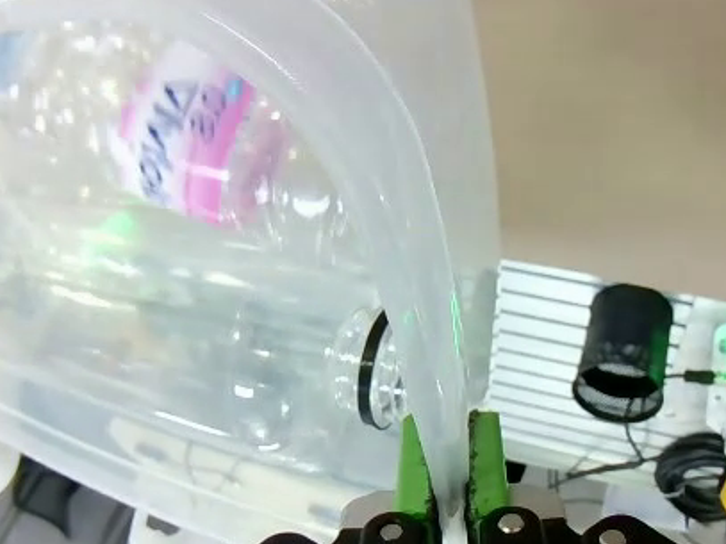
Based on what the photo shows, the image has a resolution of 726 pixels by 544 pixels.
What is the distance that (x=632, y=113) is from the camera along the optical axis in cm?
29.3

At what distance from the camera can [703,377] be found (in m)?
0.513

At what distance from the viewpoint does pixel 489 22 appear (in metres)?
0.291

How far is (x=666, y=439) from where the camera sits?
2.195 feet

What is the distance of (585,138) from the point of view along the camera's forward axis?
313 mm

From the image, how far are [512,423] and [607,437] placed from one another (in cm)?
11.8

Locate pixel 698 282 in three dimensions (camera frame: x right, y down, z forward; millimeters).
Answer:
(196, 5, 345)

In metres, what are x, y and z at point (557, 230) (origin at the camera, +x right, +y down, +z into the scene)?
(0.112, -0.024, 0.363)

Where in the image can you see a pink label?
[188,134]

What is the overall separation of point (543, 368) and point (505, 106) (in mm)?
420

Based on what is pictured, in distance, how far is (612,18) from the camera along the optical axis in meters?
0.265

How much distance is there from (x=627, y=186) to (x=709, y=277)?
0.259ft

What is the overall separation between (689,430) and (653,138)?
476mm

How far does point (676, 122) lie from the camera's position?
0.285 meters

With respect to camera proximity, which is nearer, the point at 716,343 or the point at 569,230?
the point at 569,230

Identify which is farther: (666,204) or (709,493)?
(709,493)

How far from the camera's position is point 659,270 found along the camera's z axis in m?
0.351

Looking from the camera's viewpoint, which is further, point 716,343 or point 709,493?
point 709,493
